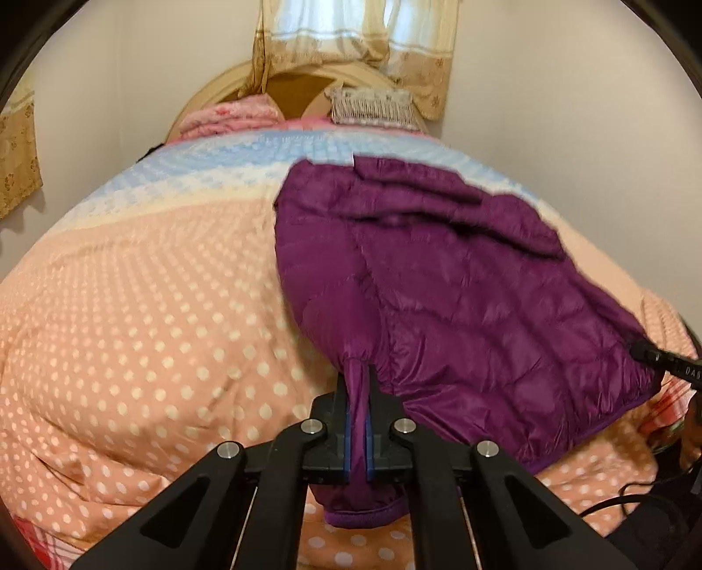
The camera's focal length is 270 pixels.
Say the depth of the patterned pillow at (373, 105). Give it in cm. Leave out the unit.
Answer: 138.7
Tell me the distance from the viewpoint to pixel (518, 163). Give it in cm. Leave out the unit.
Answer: 151.5
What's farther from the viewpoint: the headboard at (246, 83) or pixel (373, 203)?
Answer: headboard at (246, 83)
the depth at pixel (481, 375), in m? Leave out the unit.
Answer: 0.162
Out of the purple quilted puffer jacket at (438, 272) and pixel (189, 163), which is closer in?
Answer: purple quilted puffer jacket at (438, 272)
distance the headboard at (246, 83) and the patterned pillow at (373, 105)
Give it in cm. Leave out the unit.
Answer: 87.9
